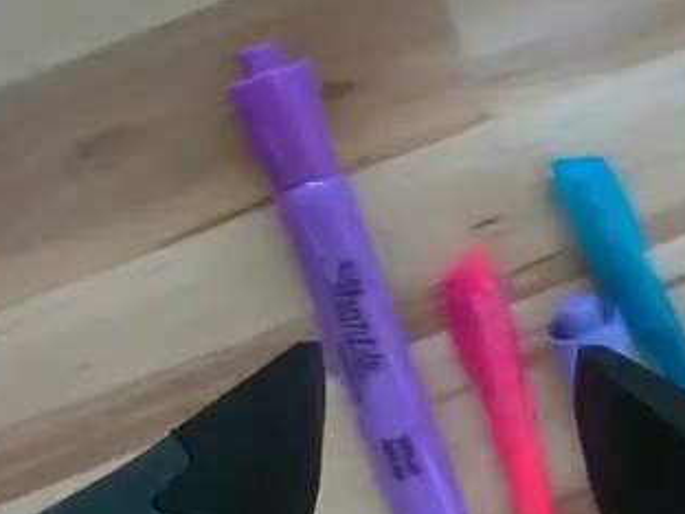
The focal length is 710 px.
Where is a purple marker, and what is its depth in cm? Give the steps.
Pixel: (347, 304)
Opposite edges: (313, 310), (385, 283)
Size in the image = sqrt((385 - 313)**2 + (310 - 283)**2) = 77 px
Real size ~ 1.7 cm
Distance = focal length * real size / size in the image = 710 * 1.7 / 77 = 15.7 cm
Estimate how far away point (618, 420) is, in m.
0.09
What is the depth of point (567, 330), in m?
0.17
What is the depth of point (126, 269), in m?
0.16
